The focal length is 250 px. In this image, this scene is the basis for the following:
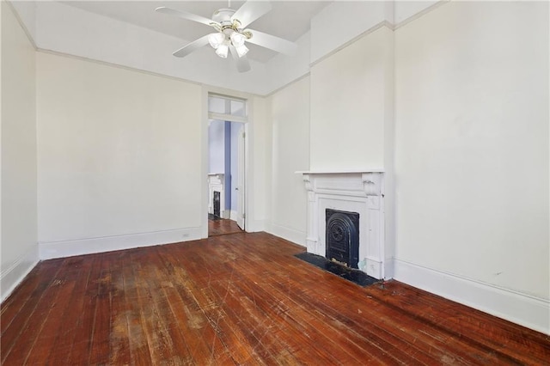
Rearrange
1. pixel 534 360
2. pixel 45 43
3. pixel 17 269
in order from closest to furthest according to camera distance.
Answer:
1. pixel 534 360
2. pixel 17 269
3. pixel 45 43

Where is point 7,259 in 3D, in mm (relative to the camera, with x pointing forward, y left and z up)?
(2340, 2541, -722)

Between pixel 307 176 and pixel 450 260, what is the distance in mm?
1949

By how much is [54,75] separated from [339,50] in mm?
3805

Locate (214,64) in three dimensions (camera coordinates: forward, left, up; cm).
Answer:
(445, 109, 213)

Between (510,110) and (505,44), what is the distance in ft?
1.74

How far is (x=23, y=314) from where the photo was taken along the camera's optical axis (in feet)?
6.51

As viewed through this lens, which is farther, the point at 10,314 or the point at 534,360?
the point at 10,314

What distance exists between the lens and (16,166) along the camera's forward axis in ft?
8.54

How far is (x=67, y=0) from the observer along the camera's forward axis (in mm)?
3225

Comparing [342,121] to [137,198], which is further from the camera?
[137,198]

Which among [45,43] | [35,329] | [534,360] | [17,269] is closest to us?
[534,360]

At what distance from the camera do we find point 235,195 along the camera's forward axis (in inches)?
244

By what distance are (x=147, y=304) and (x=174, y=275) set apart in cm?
64

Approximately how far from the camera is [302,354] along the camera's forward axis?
1539 mm

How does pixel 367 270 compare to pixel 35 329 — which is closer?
pixel 35 329

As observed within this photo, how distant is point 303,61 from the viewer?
4.04m

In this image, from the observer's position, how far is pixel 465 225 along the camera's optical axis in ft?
7.21

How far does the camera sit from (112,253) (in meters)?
3.54

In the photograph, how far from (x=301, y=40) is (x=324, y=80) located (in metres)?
1.15

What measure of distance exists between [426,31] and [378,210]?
188 cm

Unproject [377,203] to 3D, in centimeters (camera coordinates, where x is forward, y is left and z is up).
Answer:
(270, -112, -22)

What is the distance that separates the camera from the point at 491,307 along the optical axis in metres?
2.01
